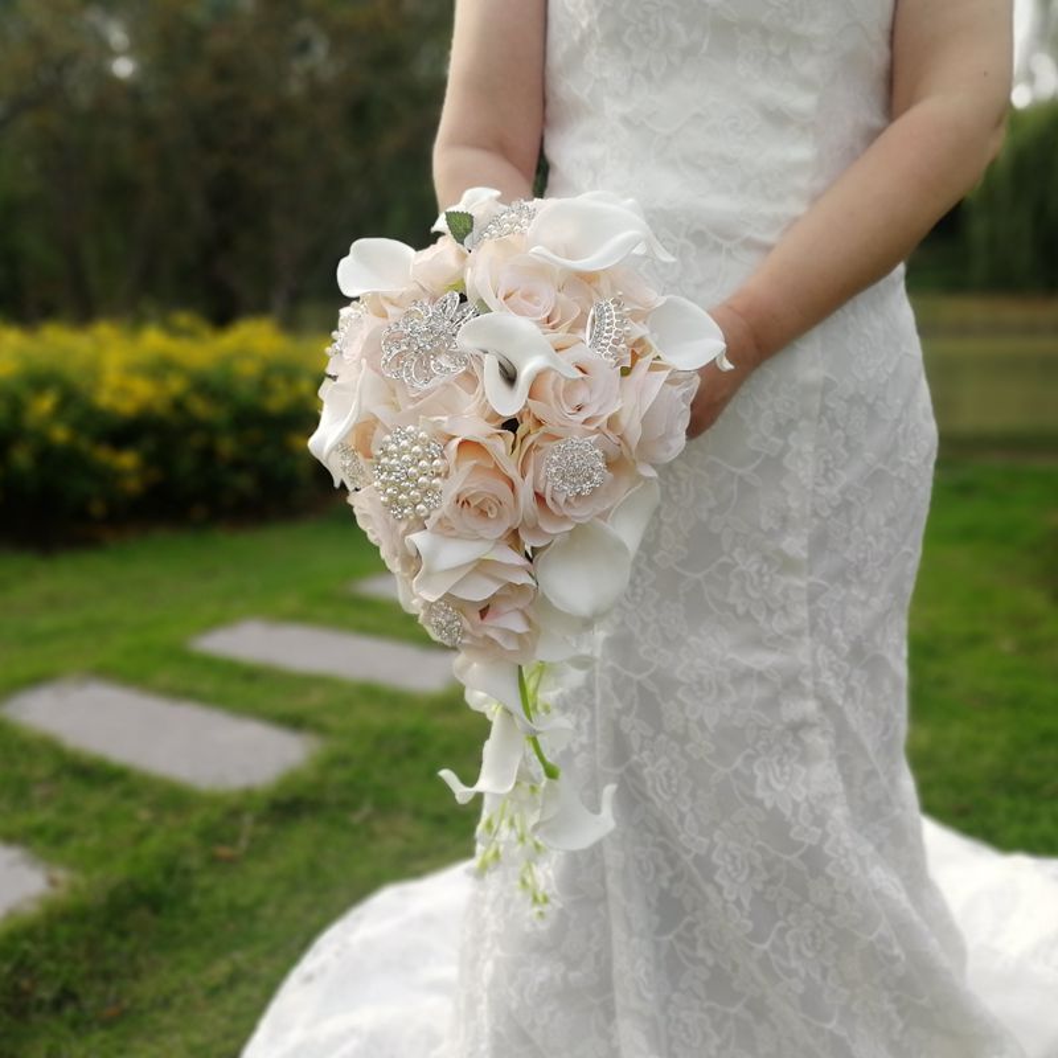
(1) Does the cascading bouquet near (509, 463) measure wider than 9.6 cm across?
A. Yes B. No
Solution: A
(2) Please give distance of the concrete paving stone near (331, 653) from the cascading bouquet near (509, 463).
A. 182.7 cm B. 306.7 cm
Solution: A
(3) Which object is longer along its longest side, the white calla lily near (591, 232) or the cascading bouquet near (509, 463)?
A. the white calla lily B. the cascading bouquet
Solution: B
